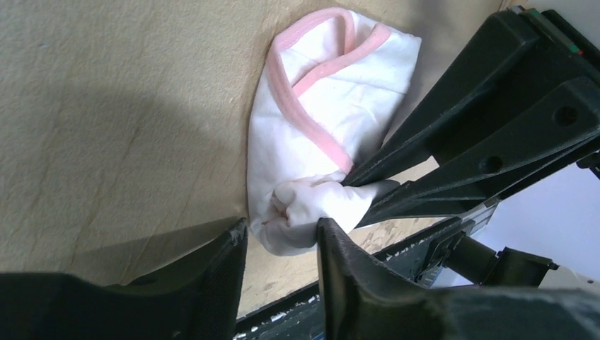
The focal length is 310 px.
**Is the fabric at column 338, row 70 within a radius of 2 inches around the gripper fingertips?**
Nope.

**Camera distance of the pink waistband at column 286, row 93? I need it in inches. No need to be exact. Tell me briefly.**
5 inches, roughly.

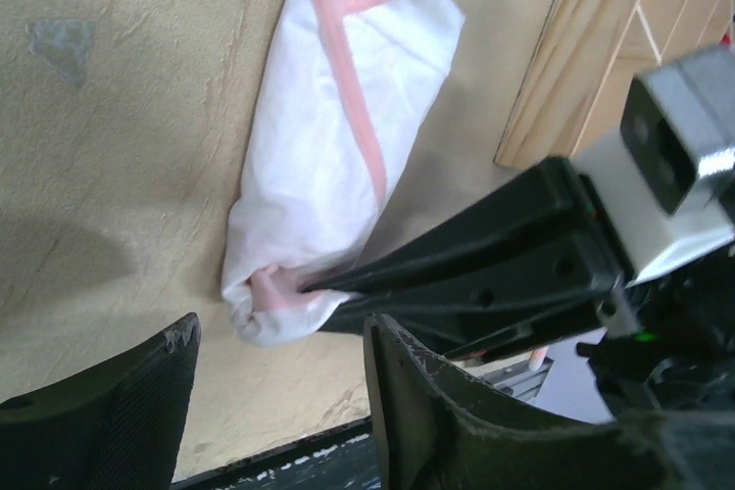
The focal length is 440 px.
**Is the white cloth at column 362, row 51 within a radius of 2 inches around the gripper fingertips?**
Nope.

